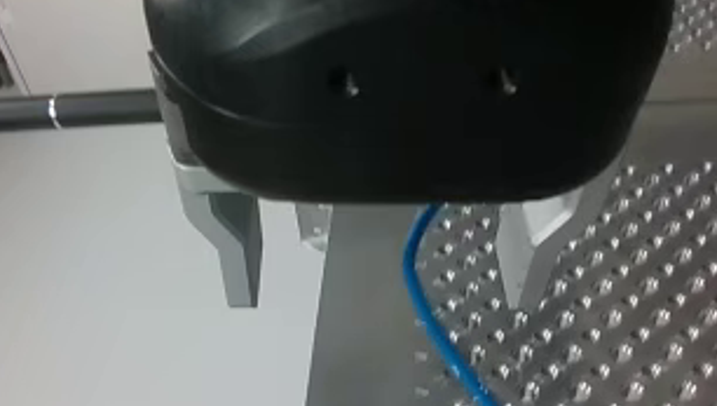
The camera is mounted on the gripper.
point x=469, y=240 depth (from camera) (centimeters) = 36.8
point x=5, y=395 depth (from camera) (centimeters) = 117.4
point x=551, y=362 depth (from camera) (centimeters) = 30.1
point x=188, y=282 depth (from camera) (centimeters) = 134.2
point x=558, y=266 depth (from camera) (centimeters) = 34.6
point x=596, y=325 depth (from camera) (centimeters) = 31.5
